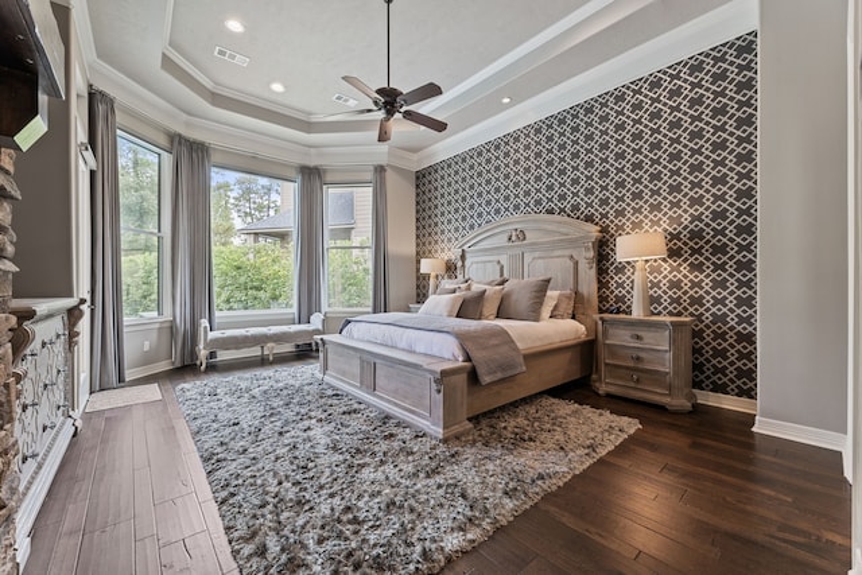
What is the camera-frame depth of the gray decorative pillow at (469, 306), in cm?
367.0
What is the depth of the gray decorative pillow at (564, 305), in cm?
383.4
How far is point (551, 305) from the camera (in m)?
3.79
